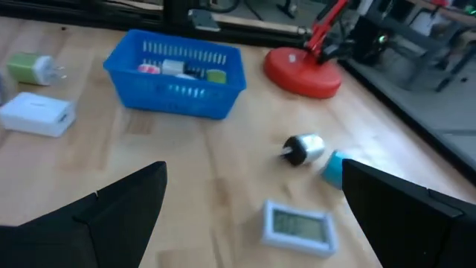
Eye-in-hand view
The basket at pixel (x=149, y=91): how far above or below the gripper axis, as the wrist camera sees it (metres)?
0.002 m up
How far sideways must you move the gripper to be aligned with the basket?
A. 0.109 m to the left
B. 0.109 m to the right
A. 0.109 m to the left
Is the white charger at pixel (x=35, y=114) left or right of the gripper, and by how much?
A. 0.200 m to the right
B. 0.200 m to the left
B. 0.200 m to the left
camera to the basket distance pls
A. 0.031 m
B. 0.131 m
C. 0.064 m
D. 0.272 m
D. 0.272 m
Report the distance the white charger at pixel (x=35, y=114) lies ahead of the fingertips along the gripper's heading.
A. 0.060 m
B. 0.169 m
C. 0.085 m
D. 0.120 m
D. 0.120 m
